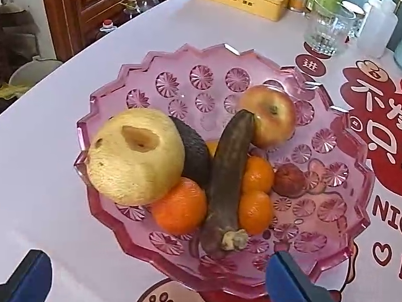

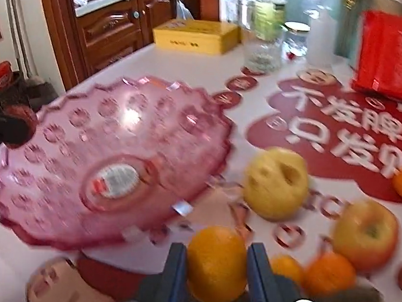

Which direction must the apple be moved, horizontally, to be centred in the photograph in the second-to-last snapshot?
left
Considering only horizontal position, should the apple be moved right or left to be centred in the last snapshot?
left
